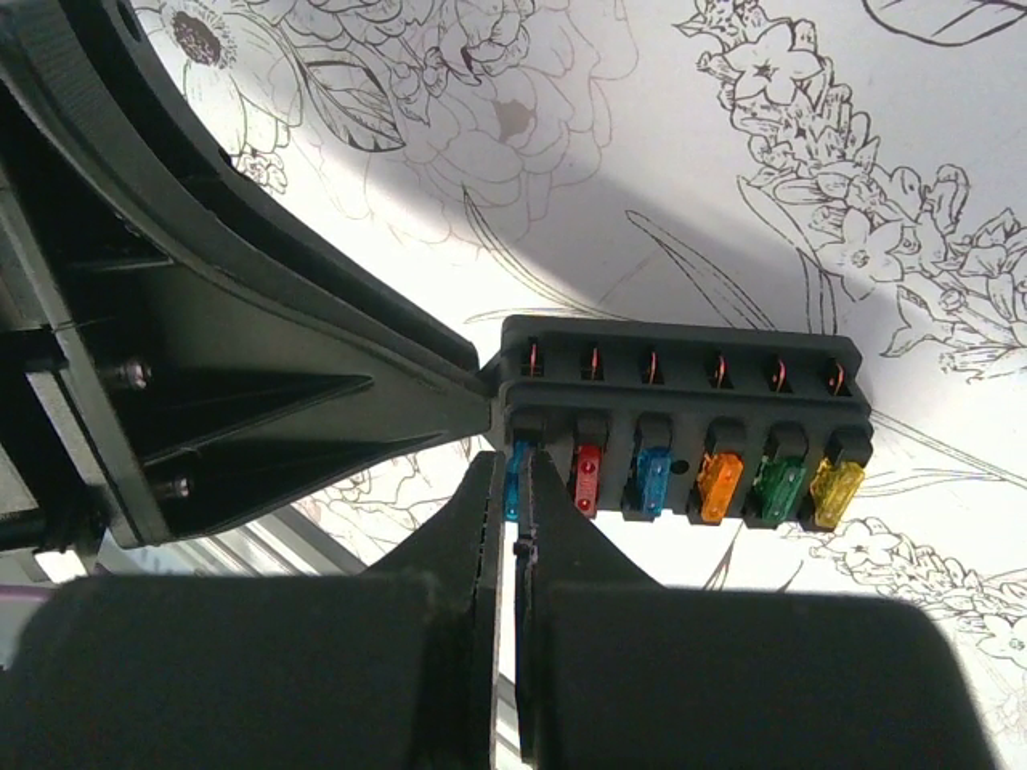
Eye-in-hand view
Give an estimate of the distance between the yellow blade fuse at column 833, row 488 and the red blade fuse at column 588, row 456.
6.1 centimeters
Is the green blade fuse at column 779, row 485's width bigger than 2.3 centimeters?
Nope
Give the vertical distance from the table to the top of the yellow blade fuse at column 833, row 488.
4.3 centimeters
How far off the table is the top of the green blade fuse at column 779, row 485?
4.8 centimeters
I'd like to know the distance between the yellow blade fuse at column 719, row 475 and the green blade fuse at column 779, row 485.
1.6 centimeters
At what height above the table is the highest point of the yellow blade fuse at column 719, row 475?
5.5 centimeters
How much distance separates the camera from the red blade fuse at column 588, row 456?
14.9 centimeters
